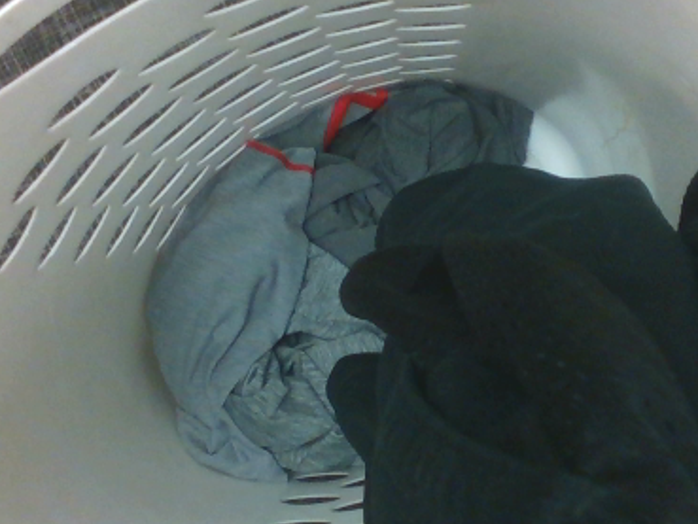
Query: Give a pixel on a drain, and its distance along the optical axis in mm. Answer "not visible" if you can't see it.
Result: not visible
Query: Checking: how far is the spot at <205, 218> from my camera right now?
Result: ~950 millimetres.
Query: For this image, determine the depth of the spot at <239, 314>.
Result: ~940 millimetres.
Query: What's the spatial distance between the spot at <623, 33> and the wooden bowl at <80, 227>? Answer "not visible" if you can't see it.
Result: not visible
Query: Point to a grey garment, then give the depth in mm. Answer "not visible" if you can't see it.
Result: <265, 311>, 943 millimetres
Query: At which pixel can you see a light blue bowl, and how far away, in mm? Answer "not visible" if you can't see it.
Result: not visible
